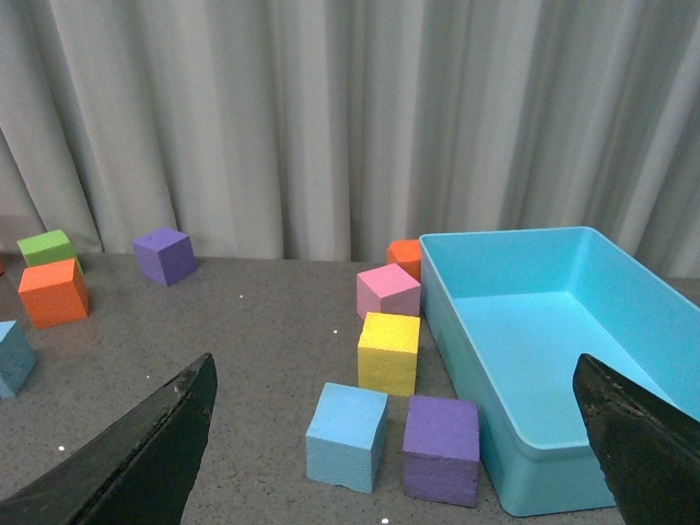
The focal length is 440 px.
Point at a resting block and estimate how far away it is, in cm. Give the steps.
Location: (346, 434)
Opposite edges: (335, 484), (356, 387)
Span in pixels = sqrt((356 - 335)^2 + (484 - 387)^2) = 99 px
Real span ≈ 8.1 cm
Distance from the camera = focal length * real span / span in pixels = 440 * 8.1 / 99 = 36.0 cm
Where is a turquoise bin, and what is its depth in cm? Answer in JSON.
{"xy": [518, 301], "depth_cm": 59.7}
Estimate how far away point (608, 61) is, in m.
0.547
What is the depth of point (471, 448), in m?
0.330
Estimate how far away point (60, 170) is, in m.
0.650
